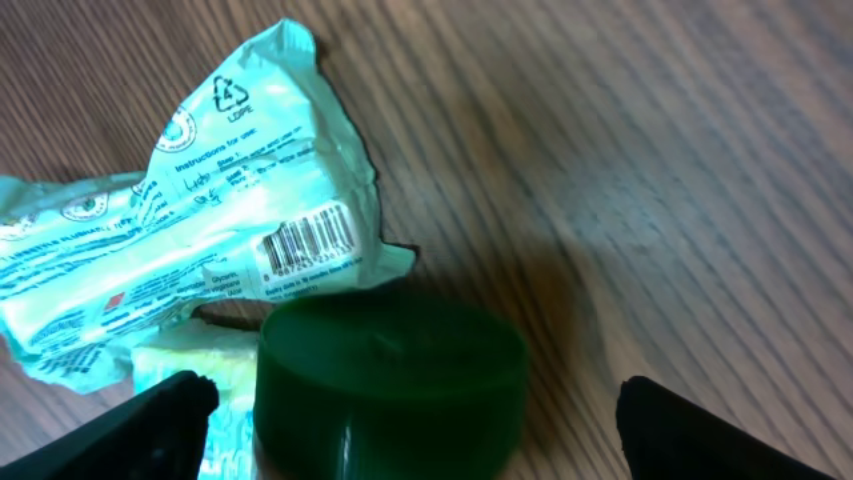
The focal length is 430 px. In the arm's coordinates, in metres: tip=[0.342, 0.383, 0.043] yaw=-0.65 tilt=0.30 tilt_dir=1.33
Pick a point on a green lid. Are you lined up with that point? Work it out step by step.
Green lid: pixel (392, 367)
Where the gripper would land: (421, 396)
Gap right in the picture ≈ -0.007 m
Gap up in the picture ≈ 0.005 m
Picture right, in the arm's axes = (cos(yaw), sin(yaw)) = (cos(-0.65), sin(-0.65)) = (0.796, -0.605)
Picture up, in the arm's axes = (-sin(yaw), cos(yaw)) = (0.605, 0.796)
Move = gap right * picture right + gap up * picture up = -0.007 * (0.796, -0.605) + 0.005 * (0.605, 0.796) = (-0.003, 0.008) m
New position = tip + move = (0.342, 0.383) + (-0.003, 0.008) = (0.339, 0.391) m
Length of the move = sqrt((-0.003)^2 + 0.008^2) = 0.009 m
Lined up (within 0.02 m)? 0.009 < 0.02, so yes
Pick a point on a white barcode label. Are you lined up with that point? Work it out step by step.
White barcode label: pixel (312, 242)
Where the gripper would land: (421, 396)
Gap right in the picture ≈ -0.034 m
Gap up in the picture ≈ 0.030 m
Picture right, in the arm's axes = (cos(yaw), sin(yaw)) = (cos(-0.65), sin(-0.65)) = (0.796, -0.605)
Picture up, in the arm's axes = (-sin(yaw), cos(yaw)) = (0.605, 0.796)
Move = gap right * picture right + gap up * picture up = -0.034 * (0.796, -0.605) + 0.030 * (0.605, 0.796) = (-0.009, 0.044) m
New position = tip + move = (0.342, 0.383) + (-0.009, 0.044) = (0.333, 0.427) m
Length of the move = sqrt((-0.009)^2 + 0.044^2) = 0.045 m
Lined up (within 0.02 m)? 0.045 >= 0.02, so no
